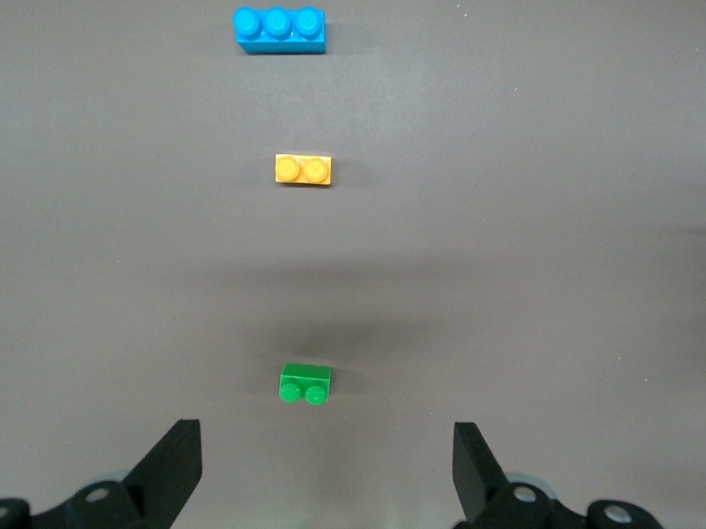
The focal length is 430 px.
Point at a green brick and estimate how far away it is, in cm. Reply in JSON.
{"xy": [305, 380], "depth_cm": 53.9}
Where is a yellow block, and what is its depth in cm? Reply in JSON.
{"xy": [292, 168], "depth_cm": 47.6}
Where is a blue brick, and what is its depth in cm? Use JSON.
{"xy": [276, 30], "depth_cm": 44.0}
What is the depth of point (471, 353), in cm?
57.7
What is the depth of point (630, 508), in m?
0.097
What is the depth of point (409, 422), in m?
0.599
